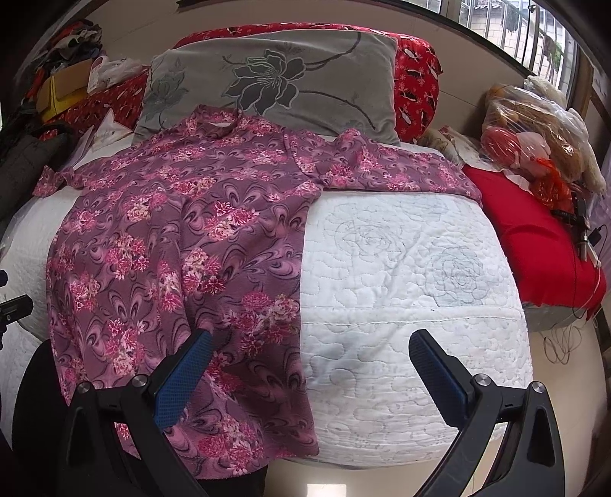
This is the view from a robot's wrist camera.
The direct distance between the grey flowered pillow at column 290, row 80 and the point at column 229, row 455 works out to 0.578 m.
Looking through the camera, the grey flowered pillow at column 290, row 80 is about 0.384 m away.
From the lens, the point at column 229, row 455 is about 0.120 m away.
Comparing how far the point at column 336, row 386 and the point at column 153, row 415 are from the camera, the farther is the point at column 336, row 386.
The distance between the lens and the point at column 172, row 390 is 0.067 m.
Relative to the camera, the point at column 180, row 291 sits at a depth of 0.172 m.
